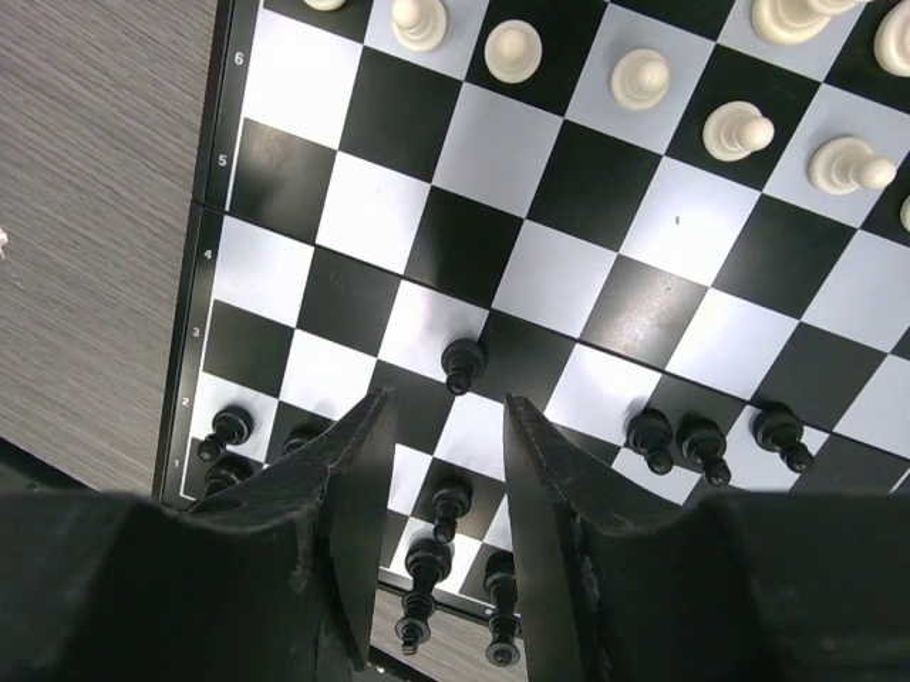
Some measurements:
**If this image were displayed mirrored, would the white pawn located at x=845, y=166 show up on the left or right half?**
Left

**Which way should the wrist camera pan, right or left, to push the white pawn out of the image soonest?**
Left

